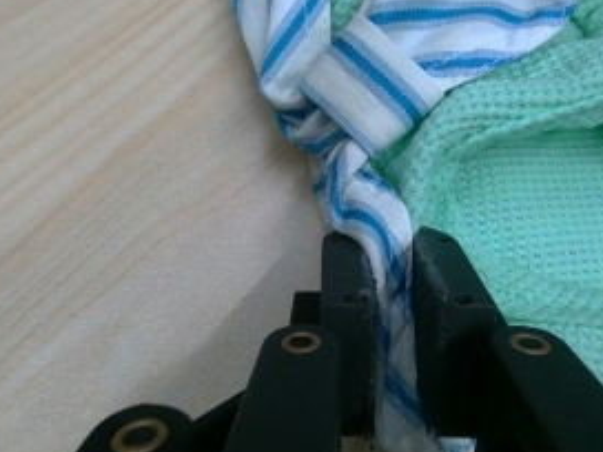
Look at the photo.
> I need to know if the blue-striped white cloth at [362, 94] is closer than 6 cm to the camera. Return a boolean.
False
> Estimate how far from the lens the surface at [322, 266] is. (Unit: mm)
85 mm.
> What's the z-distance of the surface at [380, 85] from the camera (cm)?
9.3 cm.
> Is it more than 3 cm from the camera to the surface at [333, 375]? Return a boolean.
True
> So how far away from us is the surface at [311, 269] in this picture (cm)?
11.5 cm.
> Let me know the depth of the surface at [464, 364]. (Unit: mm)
71 mm.
